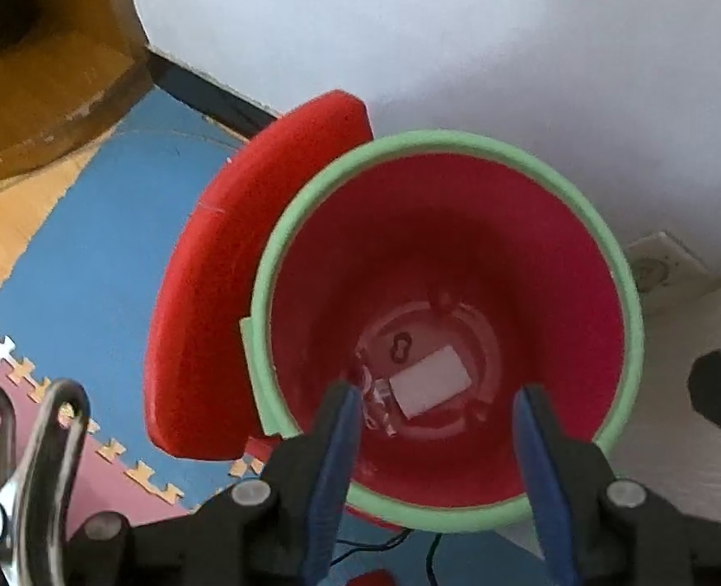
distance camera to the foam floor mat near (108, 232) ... 79.3 cm
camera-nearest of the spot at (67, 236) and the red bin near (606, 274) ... The red bin near (606, 274)
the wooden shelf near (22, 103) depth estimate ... 71.4 cm
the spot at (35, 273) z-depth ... 76.7 cm
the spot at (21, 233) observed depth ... 77.7 cm
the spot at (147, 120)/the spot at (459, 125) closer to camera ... The spot at (459, 125)
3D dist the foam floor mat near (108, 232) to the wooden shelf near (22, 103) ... 30.1 cm
